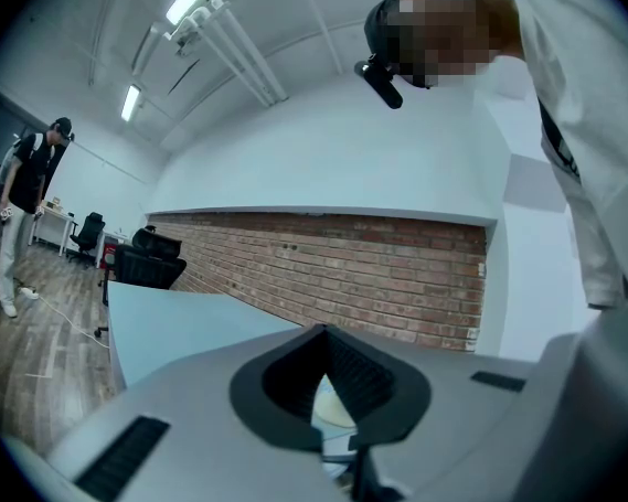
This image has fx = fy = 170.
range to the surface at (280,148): 1.14 m
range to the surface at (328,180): 0.88 m
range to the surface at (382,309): 0.74 m
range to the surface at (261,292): 1.07 m
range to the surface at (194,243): 1.62 m
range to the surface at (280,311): 0.98 m
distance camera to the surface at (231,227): 1.37 m
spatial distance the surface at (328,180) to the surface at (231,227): 0.96 m
